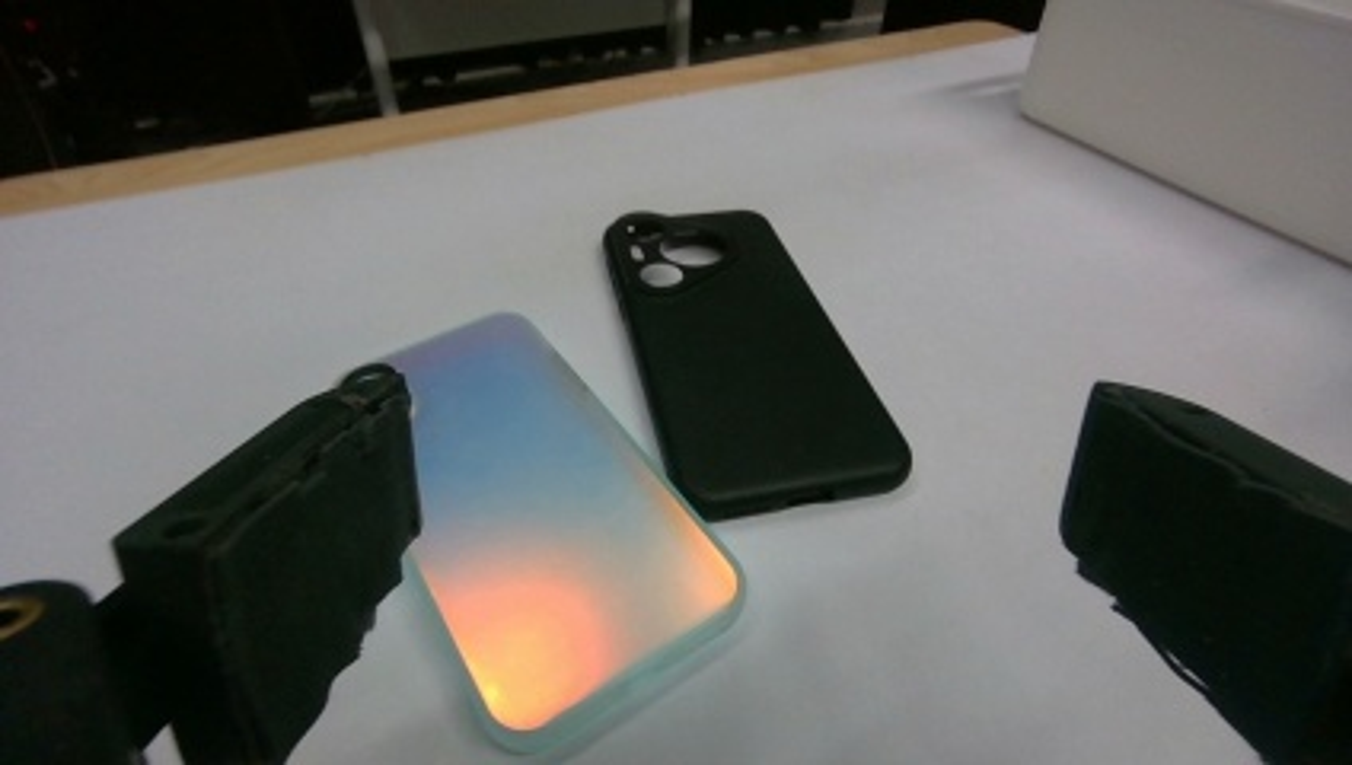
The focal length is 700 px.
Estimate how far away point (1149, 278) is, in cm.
31.4
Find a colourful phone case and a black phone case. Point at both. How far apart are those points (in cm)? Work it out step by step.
Colourful phone case: pixel (578, 572), depth ≈ 19.4 cm
Black phone case: pixel (773, 422), depth ≈ 22.6 cm
Offset across the image ≈ 7.1 cm
Depth offset = 22.6 - 19.4 = 3.2 cm
Straight-line distance = √(offset across the image² + depth offset²) = √(7.1² + 3.2²) = 7.8 cm
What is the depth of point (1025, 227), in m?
0.343
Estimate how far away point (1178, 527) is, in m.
0.074
